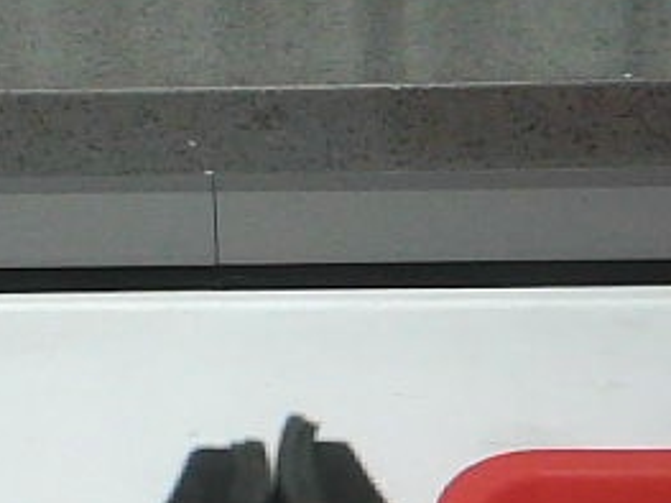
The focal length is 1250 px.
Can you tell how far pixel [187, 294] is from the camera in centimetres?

56.4

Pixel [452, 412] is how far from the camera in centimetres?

47.5

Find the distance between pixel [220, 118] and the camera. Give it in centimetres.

52.9

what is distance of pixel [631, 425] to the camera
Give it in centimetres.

46.8

